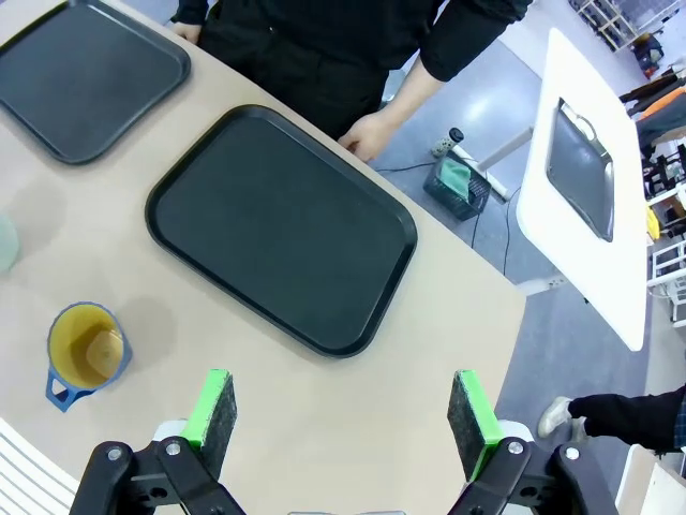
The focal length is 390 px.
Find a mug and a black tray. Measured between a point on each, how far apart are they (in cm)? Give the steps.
Mug: pixel (89, 351), depth: about 36.6 cm
Black tray: pixel (261, 208), depth: about 50.9 cm
Gap in the image plane: about 24.9 cm
Depth gap = 50.9 - 36.6 = 14.3 cm
Distance = sqrt(gap in the image plane^2 + depth gap^2) = sqrt(24.9^2 + 14.3^2) = 28.7 cm
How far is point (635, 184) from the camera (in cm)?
110.1
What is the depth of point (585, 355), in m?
2.023
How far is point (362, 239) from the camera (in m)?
0.559
